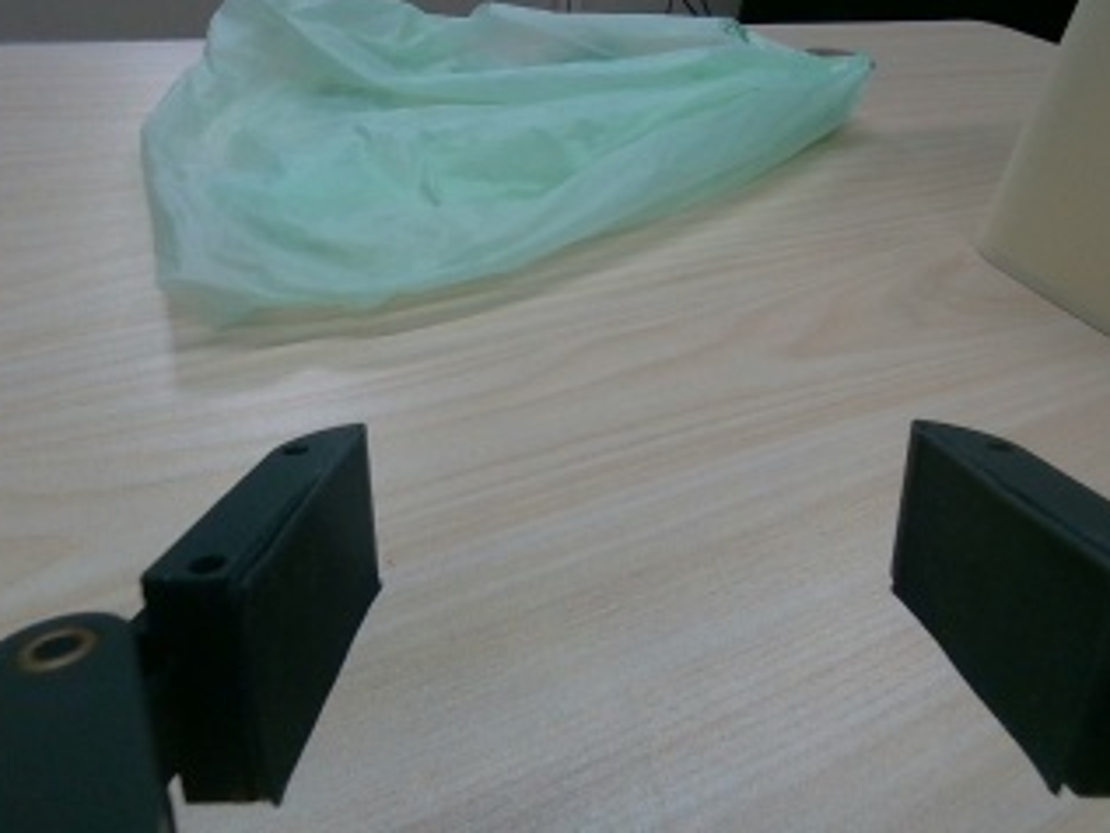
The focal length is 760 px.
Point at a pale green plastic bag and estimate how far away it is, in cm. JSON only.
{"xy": [393, 145], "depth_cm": 28.7}
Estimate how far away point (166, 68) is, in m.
0.380
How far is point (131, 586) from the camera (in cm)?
15.7
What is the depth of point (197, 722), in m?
0.068
